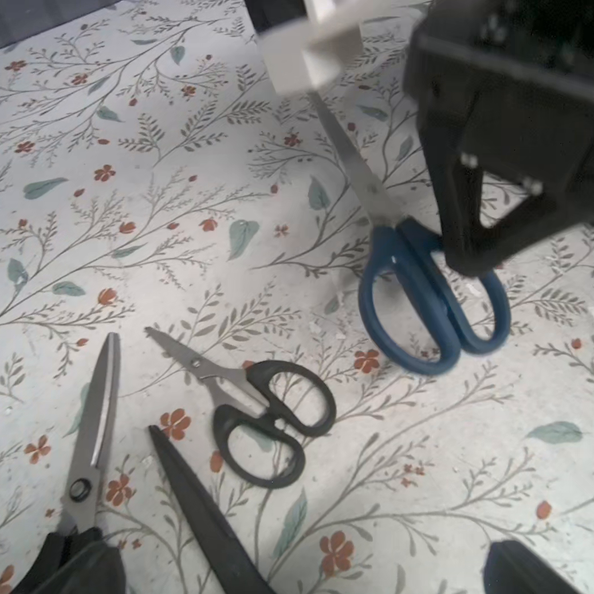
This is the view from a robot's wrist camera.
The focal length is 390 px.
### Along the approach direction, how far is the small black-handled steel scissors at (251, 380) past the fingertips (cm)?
10.6 cm

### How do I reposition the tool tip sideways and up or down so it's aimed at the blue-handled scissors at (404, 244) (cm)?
right 4.6 cm; up 4.8 cm

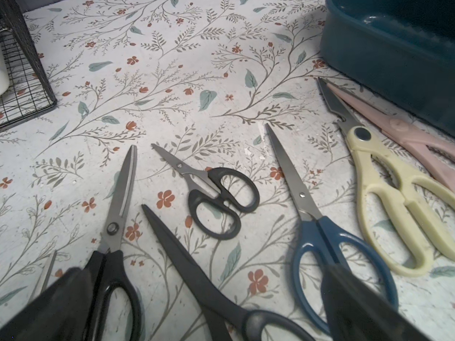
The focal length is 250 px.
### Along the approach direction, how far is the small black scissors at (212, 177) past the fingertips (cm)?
12.2 cm

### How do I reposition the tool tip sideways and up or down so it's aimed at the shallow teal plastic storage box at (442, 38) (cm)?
right 29.8 cm; up 5.5 cm

